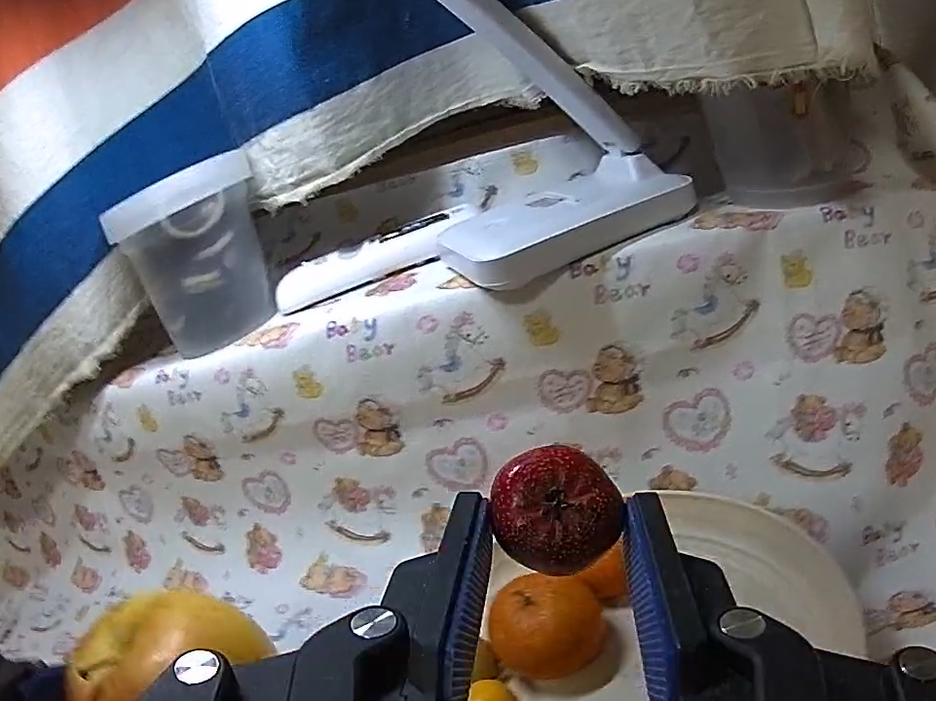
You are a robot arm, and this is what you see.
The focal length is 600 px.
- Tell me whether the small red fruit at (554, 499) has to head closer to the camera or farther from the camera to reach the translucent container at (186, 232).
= farther
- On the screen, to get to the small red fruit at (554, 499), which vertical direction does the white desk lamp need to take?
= down
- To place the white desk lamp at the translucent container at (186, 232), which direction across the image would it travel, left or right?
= left
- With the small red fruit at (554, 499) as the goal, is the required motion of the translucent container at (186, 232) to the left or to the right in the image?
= right
